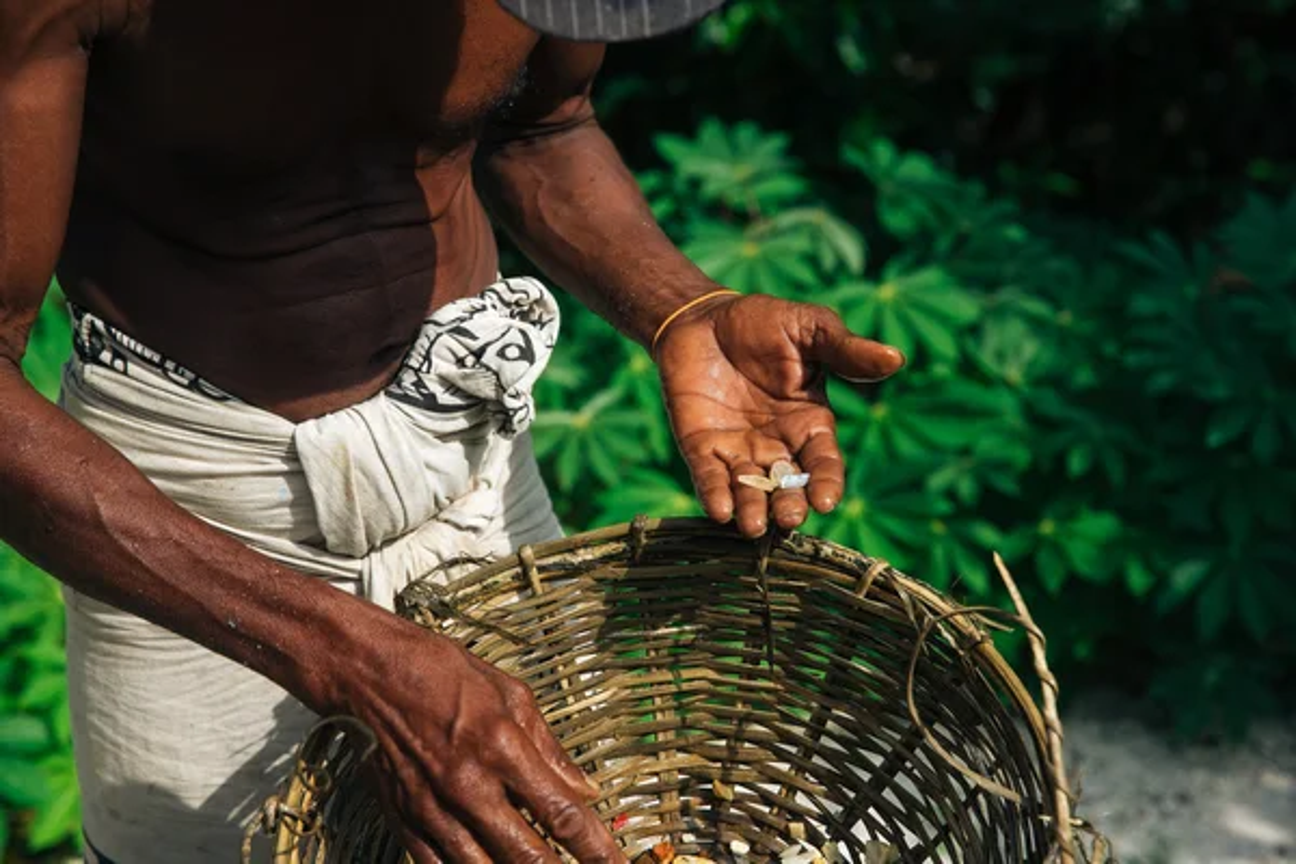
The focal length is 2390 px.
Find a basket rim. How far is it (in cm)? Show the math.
Pixel: (800, 549)
Edges: (417, 582), (1033, 698)
Span in pixels = sqrt((1033 - 417)^2 + (698 - 582)^2) = 627 px
True span: about 40.0 cm
Distance from the camera = focal length * true span / span in pixels = 2390 * 40.0 / 627 = 152.5 cm
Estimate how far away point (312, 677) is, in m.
1.367
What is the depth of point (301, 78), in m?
1.420
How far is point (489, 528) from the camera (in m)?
1.643
